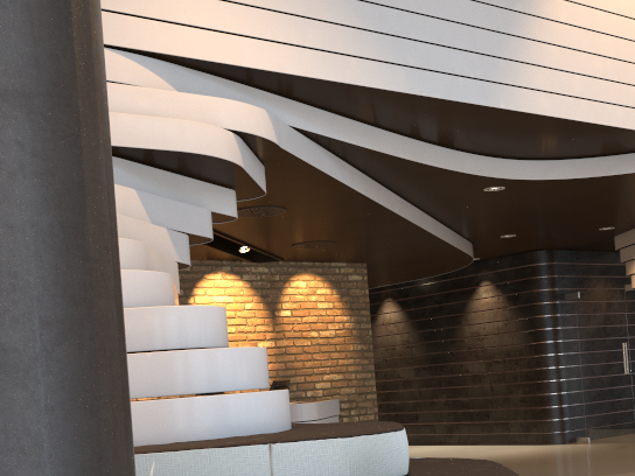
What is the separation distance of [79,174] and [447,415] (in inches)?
566

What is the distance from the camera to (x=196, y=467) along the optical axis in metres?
3.34

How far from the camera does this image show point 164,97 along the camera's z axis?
564 centimetres

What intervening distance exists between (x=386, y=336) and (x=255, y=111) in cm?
1087

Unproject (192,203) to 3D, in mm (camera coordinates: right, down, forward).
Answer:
(-718, -190, 6100)

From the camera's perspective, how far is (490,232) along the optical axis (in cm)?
1208

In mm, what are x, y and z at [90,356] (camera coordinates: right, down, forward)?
(-297, 157, 1372)

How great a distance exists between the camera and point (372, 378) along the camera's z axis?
12520 millimetres

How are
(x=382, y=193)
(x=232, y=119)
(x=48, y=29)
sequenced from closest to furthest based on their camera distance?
(x=48, y=29)
(x=232, y=119)
(x=382, y=193)

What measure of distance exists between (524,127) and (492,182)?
1.19 m

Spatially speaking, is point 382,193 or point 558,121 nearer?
point 558,121

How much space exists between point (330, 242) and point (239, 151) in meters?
4.72

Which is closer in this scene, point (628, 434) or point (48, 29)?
point (48, 29)

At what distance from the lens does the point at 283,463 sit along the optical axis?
332cm

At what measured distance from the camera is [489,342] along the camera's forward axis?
14.7 metres

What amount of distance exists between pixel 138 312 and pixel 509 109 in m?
3.95

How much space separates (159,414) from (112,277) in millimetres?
2387

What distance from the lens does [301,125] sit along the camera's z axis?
263 inches

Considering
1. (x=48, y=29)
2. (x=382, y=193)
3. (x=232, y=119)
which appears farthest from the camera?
(x=382, y=193)

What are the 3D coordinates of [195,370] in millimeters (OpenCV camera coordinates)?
(-462, 504, 3929)

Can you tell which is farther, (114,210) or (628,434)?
(628,434)

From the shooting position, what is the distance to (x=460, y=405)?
15125 millimetres

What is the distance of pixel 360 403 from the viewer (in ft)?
40.5
